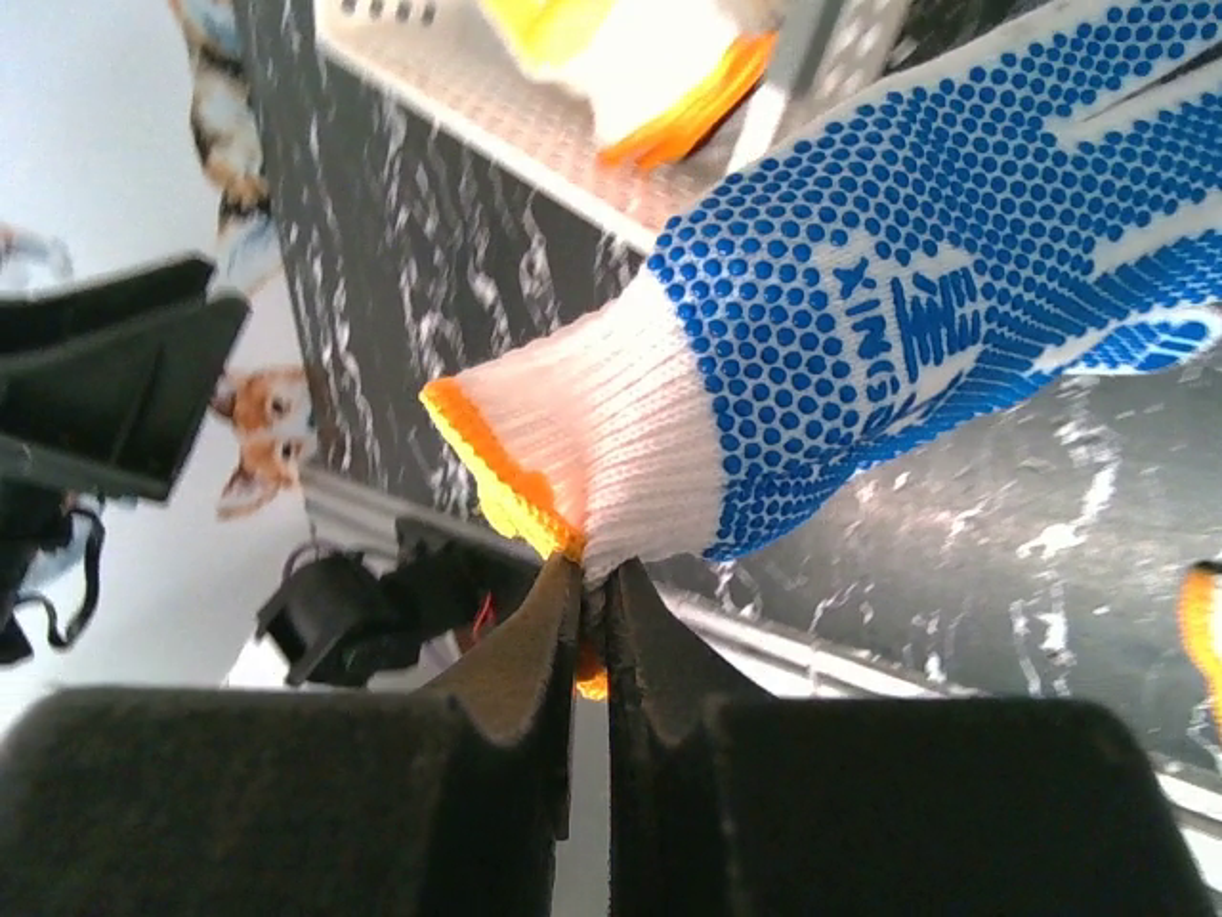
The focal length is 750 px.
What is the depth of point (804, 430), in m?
0.128
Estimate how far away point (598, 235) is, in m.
0.404
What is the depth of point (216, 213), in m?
0.714
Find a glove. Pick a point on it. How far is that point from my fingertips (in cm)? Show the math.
Where the fingertips would meet: at (599, 565), depth ≈ 14.9 cm
Glove: at (995, 224), depth ≈ 13.2 cm
Ahead = object depth - fingertip depth = 13.2 - 14.9 = -1.7 cm
Right of the fingertips ≈ 7.1 cm
Down from the fingertips ≈ -6.3 cm
Straight-line distance = √(ahead² + right² + down²) = √((-1.7)² + 7.1² + (-6.3)²) = 9.6 cm
